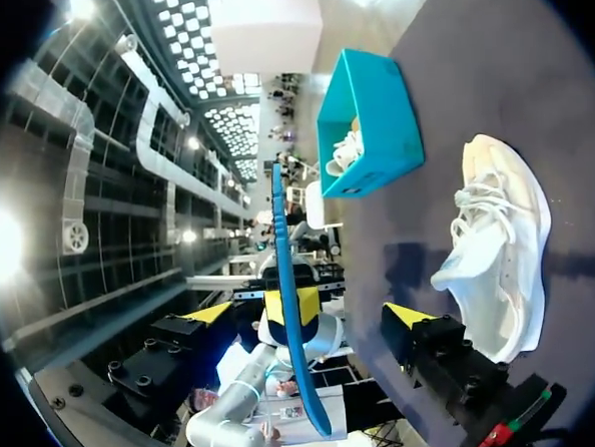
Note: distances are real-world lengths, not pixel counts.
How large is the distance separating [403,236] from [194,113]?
28.282 feet

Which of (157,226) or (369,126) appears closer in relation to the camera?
(369,126)

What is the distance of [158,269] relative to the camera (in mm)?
5351

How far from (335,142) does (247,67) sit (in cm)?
583.1

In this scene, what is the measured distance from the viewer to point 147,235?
16.261 ft

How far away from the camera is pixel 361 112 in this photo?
339mm

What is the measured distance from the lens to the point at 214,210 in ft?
25.817

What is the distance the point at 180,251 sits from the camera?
6.603m

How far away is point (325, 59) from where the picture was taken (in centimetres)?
358.2

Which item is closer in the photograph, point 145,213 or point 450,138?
point 450,138

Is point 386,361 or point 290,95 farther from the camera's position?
point 290,95

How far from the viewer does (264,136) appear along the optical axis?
7.044m

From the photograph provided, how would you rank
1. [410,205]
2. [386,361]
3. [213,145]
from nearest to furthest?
[410,205], [386,361], [213,145]

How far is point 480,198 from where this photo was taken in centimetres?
15.2

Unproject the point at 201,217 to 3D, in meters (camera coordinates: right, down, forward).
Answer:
(-3.696, -0.229, 7.561)

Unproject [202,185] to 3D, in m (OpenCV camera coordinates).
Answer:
(-3.588, -1.428, 7.339)

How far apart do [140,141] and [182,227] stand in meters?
3.398

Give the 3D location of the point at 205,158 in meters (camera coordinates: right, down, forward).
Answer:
(-3.629, -2.549, 7.501)

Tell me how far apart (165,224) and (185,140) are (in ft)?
10.316

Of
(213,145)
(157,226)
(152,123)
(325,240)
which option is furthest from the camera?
(213,145)

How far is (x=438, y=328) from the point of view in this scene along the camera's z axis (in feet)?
0.207

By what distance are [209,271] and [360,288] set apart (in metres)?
7.602

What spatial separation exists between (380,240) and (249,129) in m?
7.751
